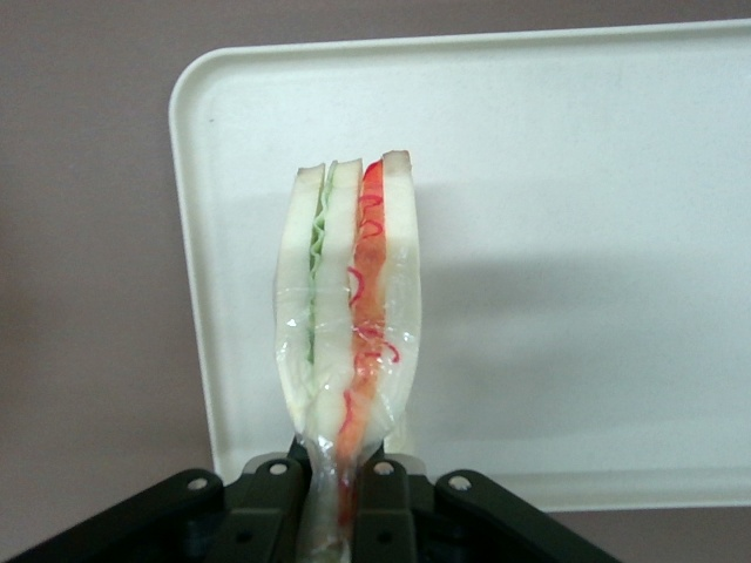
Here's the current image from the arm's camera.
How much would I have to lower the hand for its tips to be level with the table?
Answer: About 105 millimetres
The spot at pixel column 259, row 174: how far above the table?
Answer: About 0 millimetres
